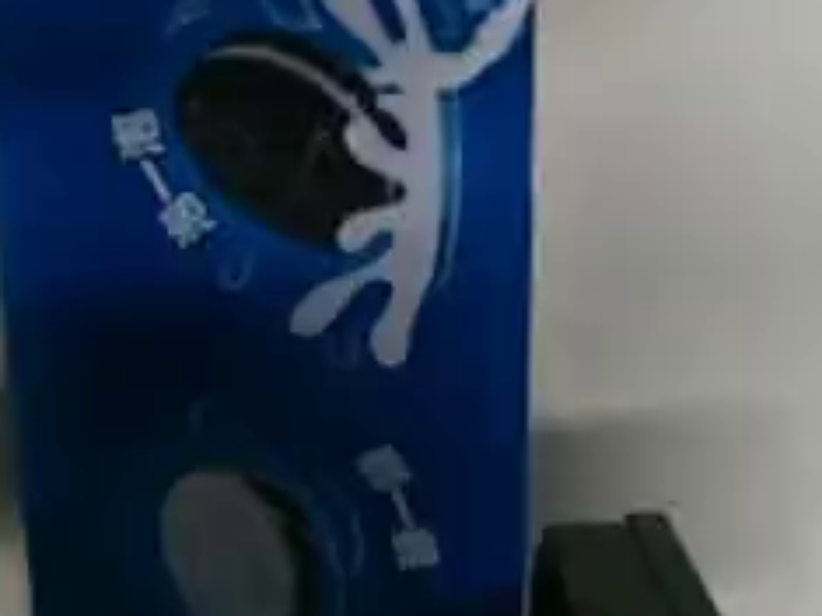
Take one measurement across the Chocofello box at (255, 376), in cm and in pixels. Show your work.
True size: about 5.3 cm
Endpoints: (8, 376), (526, 376)
Size in pixels = 526 - 8 = 518 px
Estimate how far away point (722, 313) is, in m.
0.196
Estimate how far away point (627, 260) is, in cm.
19.5
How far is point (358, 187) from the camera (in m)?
0.128
